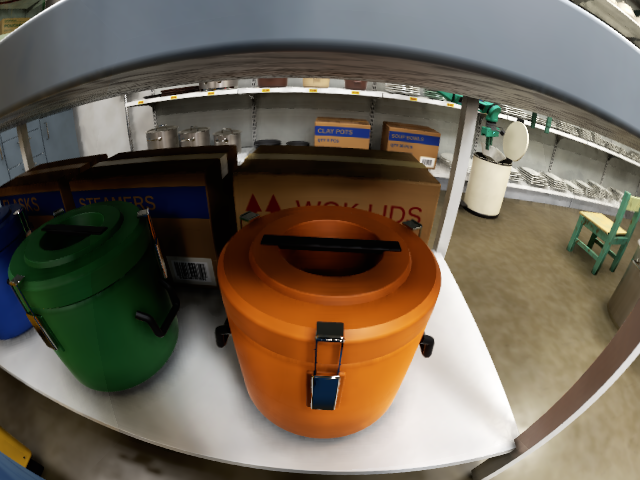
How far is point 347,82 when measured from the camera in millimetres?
1714

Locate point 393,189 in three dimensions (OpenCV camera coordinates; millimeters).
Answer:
(137, -94, 528)

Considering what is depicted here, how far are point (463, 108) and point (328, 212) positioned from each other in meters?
0.527

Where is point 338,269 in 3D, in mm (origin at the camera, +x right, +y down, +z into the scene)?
(23, 37, 366)

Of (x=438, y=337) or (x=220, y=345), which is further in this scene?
(x=438, y=337)

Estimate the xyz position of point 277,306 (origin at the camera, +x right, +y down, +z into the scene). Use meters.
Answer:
(-0.040, 0.063, 0.272)

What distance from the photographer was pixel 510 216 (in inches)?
63.29

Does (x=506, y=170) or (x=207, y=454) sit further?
(x=506, y=170)

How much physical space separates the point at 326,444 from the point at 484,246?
122.6 cm

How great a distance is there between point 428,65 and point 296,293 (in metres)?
0.238

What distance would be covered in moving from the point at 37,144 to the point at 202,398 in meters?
2.700

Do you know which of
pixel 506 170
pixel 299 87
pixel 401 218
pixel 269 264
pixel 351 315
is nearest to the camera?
pixel 351 315

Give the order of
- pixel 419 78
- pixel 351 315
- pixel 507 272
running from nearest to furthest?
pixel 419 78, pixel 351 315, pixel 507 272

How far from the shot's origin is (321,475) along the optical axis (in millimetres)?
464

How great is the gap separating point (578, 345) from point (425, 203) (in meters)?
0.859

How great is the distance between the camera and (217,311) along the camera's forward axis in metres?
0.621

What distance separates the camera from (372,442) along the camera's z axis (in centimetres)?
38.1

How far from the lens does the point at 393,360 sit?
0.956 feet

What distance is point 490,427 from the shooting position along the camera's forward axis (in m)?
0.379

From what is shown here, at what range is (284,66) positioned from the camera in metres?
0.149

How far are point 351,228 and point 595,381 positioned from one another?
15.97 inches

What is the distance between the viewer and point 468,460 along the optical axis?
1.111 ft

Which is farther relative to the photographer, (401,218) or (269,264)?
(401,218)
